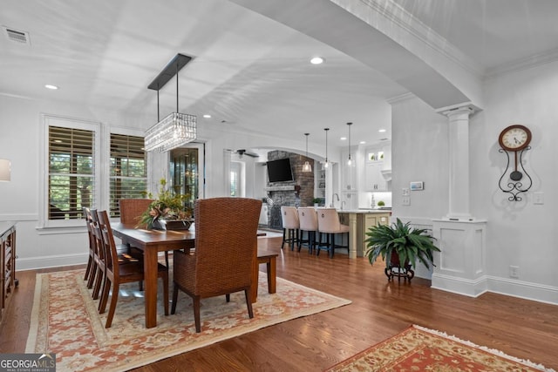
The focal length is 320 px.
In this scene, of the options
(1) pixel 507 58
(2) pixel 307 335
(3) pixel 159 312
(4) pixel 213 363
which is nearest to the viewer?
(4) pixel 213 363

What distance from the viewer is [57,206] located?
495 cm

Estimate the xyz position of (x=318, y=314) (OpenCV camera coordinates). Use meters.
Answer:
(0.36, 1.18, 2.91)

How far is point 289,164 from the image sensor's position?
11039 mm

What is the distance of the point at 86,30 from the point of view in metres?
2.79

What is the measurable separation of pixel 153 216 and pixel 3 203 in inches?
112

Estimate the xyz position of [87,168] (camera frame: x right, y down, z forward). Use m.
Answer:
(-3.15, -0.29, 5.21)

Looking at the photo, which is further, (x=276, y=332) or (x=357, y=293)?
(x=357, y=293)

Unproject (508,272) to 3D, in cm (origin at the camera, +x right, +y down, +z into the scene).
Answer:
(261, 98, 359)

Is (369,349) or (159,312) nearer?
(369,349)

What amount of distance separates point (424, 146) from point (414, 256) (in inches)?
58.8

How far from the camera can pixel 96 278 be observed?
3.47 meters

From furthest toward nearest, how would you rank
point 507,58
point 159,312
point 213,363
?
1. point 507,58
2. point 159,312
3. point 213,363

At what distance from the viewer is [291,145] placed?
27.0 ft

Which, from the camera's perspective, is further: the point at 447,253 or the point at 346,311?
the point at 447,253

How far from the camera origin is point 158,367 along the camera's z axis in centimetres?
199

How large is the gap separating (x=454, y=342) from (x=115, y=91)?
4.89 metres

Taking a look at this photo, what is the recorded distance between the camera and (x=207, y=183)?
6492 mm

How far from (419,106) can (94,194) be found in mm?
5210

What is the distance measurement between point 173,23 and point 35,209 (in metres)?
3.86

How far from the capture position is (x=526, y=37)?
2.99 meters

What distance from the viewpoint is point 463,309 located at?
3.07 meters

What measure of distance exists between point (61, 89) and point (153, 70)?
1.69 metres
